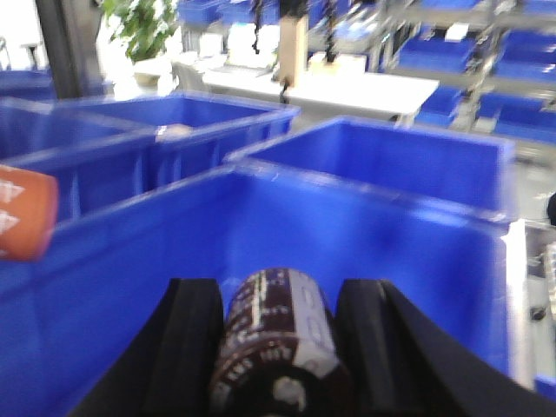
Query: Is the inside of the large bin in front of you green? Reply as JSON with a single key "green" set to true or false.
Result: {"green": false}
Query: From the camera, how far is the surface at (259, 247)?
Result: 534 mm
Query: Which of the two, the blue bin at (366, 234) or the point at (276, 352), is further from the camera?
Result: The blue bin
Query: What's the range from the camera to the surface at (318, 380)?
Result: 90 mm
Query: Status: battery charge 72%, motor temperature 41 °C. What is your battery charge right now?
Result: My battery charge is 72%.
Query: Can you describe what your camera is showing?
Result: My black gripper fingers are around a dark, rounded object with pale patches, in front of a large blue bin, with more blue bins and a pale surface blurred in the background.
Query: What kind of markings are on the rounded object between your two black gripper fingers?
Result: Pale, irregular patches
